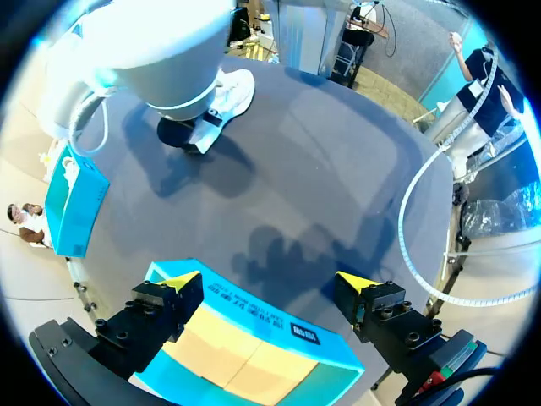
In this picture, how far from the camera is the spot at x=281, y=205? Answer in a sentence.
The spot at x=281, y=205 has a depth from the camera of 367 mm.
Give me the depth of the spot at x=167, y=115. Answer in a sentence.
The spot at x=167, y=115 appears at a camera distance of 174 mm.
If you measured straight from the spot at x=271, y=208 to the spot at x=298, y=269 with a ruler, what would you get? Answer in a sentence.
The vector from the spot at x=271, y=208 to the spot at x=298, y=269 has a length of 135 mm.
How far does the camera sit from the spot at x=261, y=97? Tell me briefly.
The spot at x=261, y=97 sits 439 mm from the camera.
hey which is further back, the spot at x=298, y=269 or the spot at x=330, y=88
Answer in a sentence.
Of the spot at x=298, y=269 and the spot at x=330, y=88, the one sitting further away is the spot at x=330, y=88.
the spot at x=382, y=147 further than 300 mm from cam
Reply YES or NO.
YES
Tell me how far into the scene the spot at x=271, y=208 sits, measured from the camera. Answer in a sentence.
Along the camera's viewing axis, the spot at x=271, y=208 is 367 mm out.
